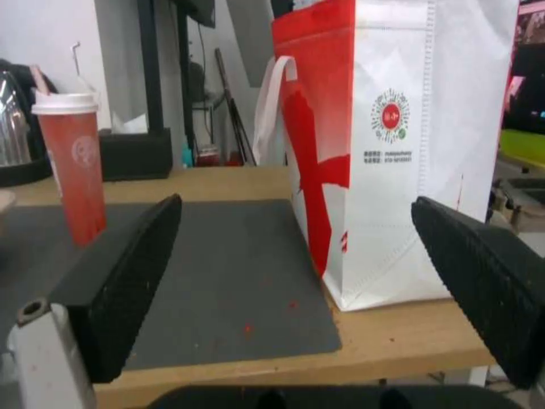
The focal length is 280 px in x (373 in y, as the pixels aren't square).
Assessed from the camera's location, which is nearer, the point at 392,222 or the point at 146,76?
the point at 392,222

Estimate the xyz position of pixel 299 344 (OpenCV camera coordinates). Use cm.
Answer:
(3.0, 12.5, 32.2)

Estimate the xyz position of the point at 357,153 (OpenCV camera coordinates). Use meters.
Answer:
(0.098, -0.042, 0.321)

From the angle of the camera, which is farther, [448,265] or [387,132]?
[387,132]

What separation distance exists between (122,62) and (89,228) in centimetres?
58.5

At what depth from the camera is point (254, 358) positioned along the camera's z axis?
0.997 ft

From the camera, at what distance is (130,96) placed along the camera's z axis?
3.120 ft

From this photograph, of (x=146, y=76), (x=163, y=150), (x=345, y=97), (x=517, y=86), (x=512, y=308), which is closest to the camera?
(x=512, y=308)

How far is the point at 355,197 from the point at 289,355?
15.7cm

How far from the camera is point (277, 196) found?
0.72 meters

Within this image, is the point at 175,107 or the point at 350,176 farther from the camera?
the point at 175,107

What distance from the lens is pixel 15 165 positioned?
717mm

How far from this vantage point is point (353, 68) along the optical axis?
0.30 meters

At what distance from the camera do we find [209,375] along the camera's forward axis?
28.7cm

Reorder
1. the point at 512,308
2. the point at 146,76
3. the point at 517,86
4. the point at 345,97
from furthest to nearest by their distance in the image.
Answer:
the point at 517,86 > the point at 146,76 > the point at 345,97 > the point at 512,308

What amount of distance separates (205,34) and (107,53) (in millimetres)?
2166

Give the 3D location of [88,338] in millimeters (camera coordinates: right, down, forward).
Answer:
(-45, 25, 67)

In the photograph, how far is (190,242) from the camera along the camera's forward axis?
50.8 centimetres

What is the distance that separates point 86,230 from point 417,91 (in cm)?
54.0

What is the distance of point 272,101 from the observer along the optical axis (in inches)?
14.74

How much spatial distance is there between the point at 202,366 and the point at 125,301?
24.6cm

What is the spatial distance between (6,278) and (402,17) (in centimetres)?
58.7

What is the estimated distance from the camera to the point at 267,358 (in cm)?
30.4
